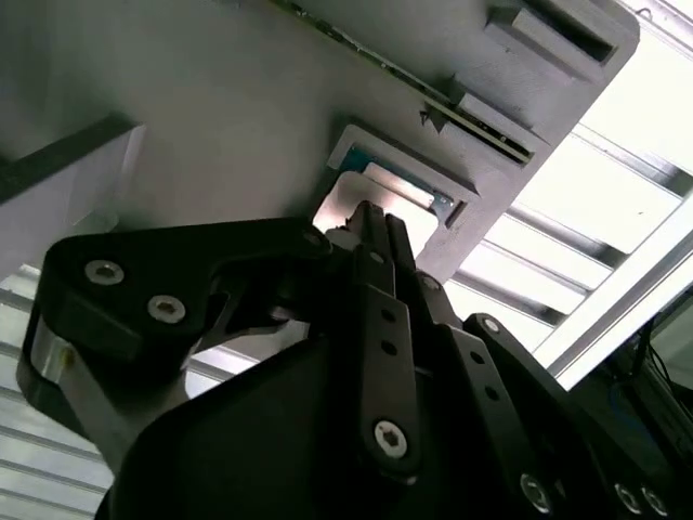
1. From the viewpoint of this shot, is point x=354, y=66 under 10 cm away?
Nope.
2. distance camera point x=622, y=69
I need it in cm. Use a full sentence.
The distance between the lens and point x=622, y=69 is 15.2 cm.
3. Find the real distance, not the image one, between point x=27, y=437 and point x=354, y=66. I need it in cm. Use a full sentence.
Measured in 3D, the distance from point x=27, y=437 to point x=354, y=66 is 31.3 cm.
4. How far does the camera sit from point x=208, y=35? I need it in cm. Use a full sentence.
The distance from the camera to point x=208, y=35 is 14.7 cm.
